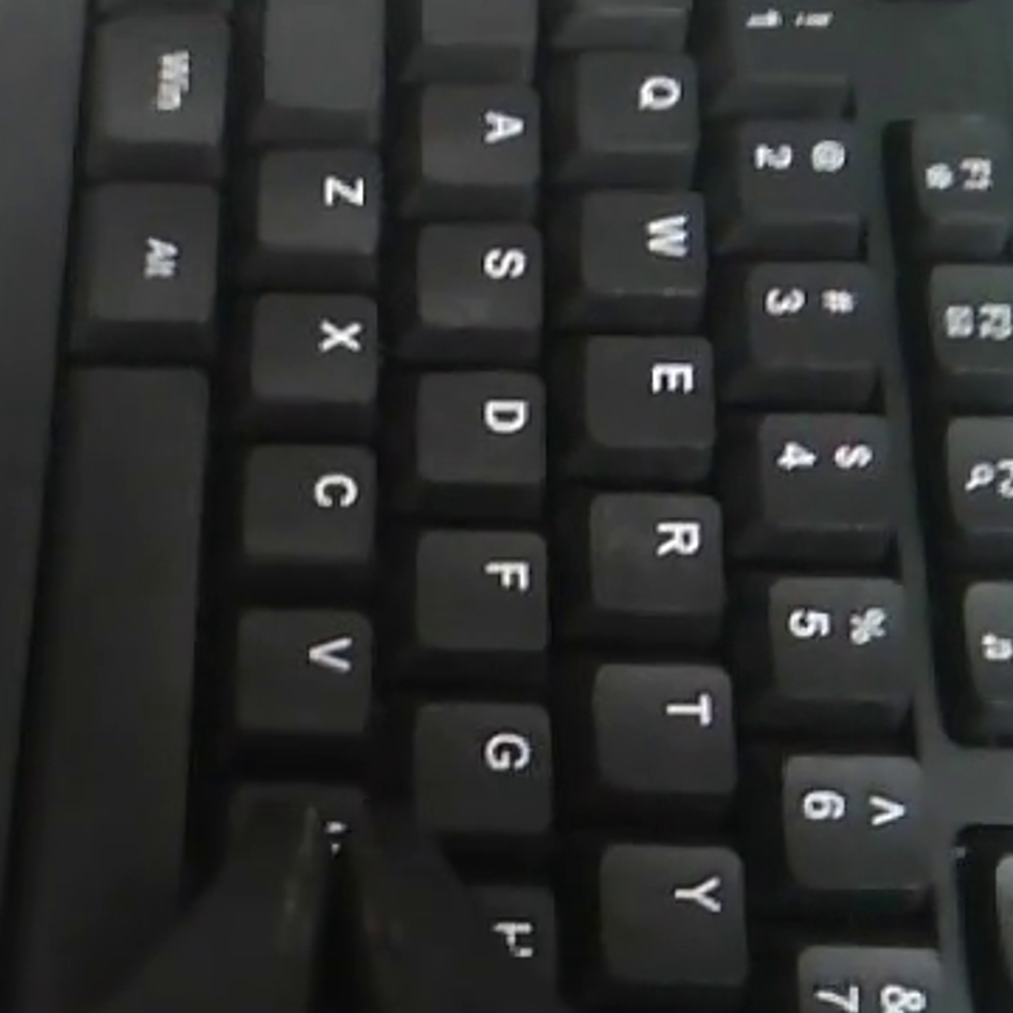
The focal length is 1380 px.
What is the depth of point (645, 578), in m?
0.15
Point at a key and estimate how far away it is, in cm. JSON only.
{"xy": [144, 277], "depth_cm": 16.1}
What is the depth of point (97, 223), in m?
0.16
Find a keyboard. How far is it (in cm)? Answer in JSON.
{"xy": [533, 403], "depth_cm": 15.6}
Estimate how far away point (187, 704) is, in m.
0.15
